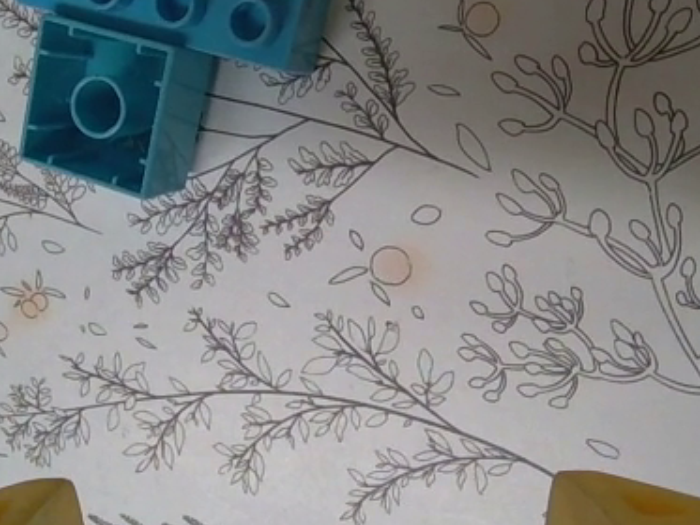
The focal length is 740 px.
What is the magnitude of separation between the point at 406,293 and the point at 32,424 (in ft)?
0.36

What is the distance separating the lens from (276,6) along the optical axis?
0.14m

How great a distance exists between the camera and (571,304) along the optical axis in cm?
15.5

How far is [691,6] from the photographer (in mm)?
138

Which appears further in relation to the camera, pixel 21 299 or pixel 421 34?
pixel 21 299

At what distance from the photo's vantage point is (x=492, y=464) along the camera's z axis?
6.54 inches

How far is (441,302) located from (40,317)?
10.4 cm

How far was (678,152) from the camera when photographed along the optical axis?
0.14m

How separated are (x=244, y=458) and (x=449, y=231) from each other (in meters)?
0.08

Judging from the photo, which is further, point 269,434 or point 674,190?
point 269,434

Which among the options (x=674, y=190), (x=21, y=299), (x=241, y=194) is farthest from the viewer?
(x=21, y=299)

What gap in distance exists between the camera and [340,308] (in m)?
0.17

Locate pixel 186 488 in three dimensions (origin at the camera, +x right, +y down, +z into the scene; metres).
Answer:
(-0.042, 0.058, 0.187)

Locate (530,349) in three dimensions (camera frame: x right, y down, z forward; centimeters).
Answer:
(3.8, 1.8, 15.9)

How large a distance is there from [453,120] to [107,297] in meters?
0.10

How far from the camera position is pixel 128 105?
0.482 ft

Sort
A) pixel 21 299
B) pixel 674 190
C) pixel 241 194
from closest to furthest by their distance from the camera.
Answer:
pixel 674 190, pixel 241 194, pixel 21 299

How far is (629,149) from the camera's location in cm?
14.6

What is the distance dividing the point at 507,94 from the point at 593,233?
0.03 meters

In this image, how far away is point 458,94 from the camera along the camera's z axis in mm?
151

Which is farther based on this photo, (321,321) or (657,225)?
(321,321)

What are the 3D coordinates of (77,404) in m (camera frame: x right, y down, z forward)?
(-0.072, 0.037, 0.190)

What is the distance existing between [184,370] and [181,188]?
1.82 inches
